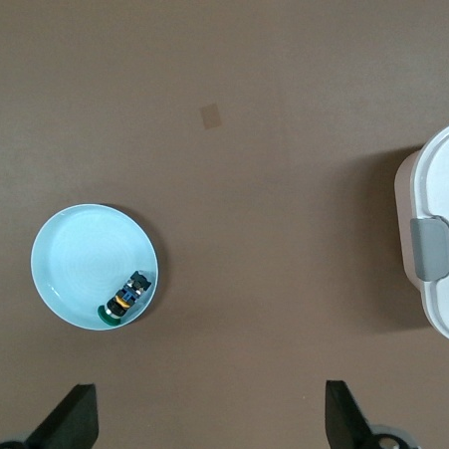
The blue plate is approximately 18.8 centimetres in width.
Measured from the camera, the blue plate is 56.5 centimetres away.
